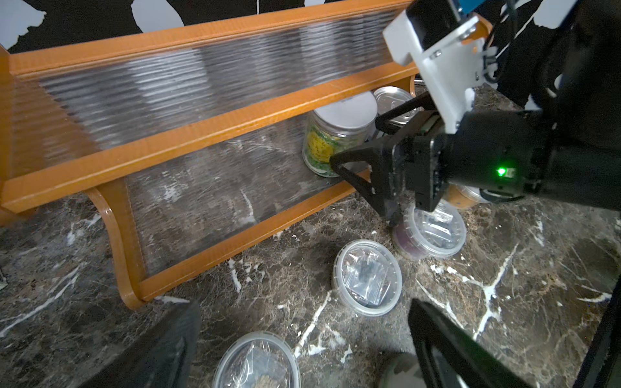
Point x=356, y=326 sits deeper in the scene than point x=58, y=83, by 8 cm.
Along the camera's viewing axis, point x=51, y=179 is 13 cm out.
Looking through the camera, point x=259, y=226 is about 28 cm away.
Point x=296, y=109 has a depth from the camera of 19 cm.
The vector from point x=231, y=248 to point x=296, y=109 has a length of 17 cm.
